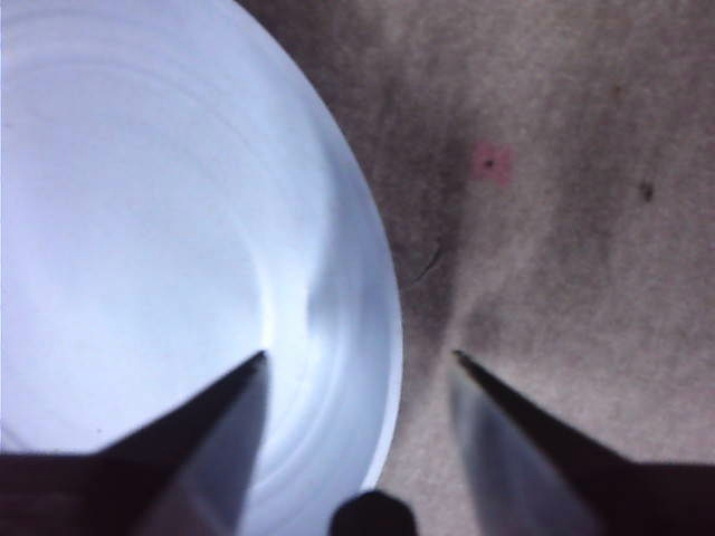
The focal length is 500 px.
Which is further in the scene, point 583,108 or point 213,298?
point 213,298

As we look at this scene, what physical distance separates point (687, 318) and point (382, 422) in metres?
0.09

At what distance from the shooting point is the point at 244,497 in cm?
11.1

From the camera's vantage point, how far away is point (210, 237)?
15.6 centimetres

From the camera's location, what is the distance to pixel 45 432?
0.19 meters

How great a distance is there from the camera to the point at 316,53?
0.14 metres

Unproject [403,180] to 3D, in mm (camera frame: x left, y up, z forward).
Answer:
(-10, 24, 139)

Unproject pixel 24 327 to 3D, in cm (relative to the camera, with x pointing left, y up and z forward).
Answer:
(12.3, -2.2, 18.2)

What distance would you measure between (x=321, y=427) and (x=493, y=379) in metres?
0.07

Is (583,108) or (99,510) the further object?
(583,108)

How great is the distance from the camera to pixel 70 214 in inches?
6.51

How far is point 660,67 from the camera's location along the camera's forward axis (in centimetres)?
11.9

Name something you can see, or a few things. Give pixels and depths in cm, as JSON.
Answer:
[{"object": "blue plate", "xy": [145, 222], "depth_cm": 16.0}]

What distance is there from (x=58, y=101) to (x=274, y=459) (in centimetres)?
13.4

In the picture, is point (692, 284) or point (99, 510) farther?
point (692, 284)

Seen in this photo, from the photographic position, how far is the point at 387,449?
156mm

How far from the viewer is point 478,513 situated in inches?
4.37
